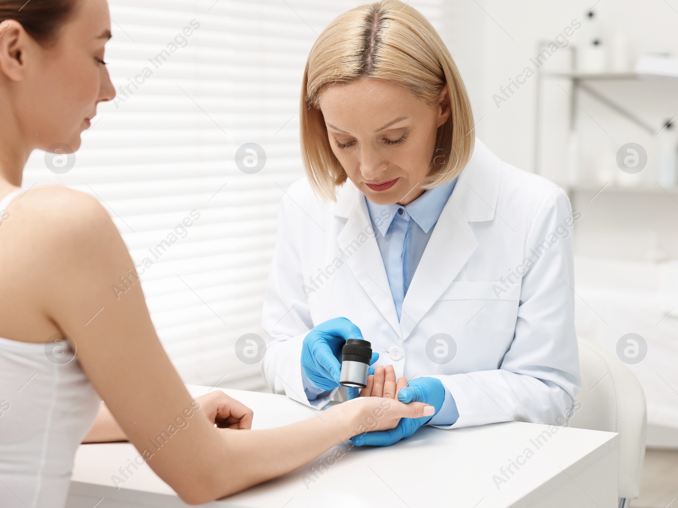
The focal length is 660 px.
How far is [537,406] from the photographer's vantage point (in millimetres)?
1145

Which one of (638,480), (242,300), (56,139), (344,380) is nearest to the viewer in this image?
(56,139)

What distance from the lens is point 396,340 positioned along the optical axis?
49.8 inches

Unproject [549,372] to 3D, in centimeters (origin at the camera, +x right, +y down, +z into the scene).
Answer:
(38, 21, 119)

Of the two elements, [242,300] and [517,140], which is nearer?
[242,300]

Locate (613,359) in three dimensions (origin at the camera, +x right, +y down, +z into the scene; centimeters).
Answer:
(56, 21, 133)

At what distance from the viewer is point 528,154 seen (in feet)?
11.6

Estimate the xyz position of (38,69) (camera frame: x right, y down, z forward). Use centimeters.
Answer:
(-33, -20, 73)

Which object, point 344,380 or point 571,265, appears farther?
point 571,265

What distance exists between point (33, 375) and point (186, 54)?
1.65 metres

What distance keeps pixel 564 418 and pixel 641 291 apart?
1.68m

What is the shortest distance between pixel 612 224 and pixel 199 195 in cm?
213

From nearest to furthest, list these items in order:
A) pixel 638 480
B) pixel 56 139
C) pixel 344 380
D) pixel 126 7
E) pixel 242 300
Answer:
pixel 56 139 → pixel 344 380 → pixel 638 480 → pixel 126 7 → pixel 242 300

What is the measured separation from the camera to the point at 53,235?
64 cm

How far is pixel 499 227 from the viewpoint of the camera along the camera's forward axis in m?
1.28

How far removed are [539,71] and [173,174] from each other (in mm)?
2117

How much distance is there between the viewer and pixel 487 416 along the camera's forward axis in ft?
3.43

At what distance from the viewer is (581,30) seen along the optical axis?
3200 mm

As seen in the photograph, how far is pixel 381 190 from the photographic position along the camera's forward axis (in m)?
1.25

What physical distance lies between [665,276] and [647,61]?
2.84 feet

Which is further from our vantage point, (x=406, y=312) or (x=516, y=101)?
(x=516, y=101)

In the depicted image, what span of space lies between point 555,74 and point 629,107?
39cm

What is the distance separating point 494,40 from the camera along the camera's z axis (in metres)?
3.58
